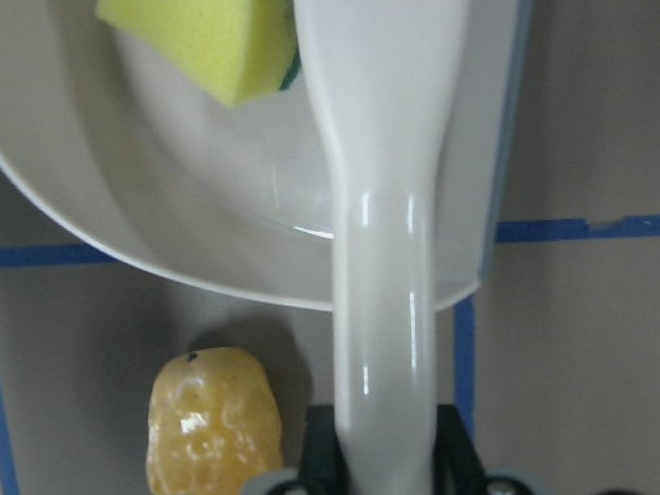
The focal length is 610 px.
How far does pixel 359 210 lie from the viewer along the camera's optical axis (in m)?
0.138

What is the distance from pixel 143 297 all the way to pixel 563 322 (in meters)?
0.202

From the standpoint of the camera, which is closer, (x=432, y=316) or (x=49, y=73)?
(x=432, y=316)

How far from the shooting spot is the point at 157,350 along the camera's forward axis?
12.06 inches

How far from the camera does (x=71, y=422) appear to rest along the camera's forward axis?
32.0 centimetres

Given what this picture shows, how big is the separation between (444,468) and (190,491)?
0.558 ft

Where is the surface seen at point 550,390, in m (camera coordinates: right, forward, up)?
(0.107, 0.294, -0.069)

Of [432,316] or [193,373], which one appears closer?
[432,316]

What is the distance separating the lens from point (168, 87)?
0.251 m

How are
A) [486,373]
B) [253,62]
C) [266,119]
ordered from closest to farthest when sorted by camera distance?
[253,62]
[266,119]
[486,373]

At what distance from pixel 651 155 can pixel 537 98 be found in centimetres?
5.7

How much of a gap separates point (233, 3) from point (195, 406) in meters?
0.164

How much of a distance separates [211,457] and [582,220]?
0.194m

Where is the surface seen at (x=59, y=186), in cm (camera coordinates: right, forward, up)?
(-9.5, 21.3, 2.1)

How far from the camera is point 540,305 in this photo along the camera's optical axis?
0.284m

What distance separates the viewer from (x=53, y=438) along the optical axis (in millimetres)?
323

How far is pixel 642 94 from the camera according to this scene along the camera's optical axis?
0.257 metres

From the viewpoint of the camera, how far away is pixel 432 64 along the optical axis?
132 millimetres

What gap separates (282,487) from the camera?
11.8cm

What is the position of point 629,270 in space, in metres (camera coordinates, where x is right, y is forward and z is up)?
(0.137, 0.276, -0.011)

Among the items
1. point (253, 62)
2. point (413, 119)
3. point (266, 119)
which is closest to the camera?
point (413, 119)

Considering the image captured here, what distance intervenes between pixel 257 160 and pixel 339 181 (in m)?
0.124

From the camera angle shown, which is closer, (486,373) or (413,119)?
(413,119)
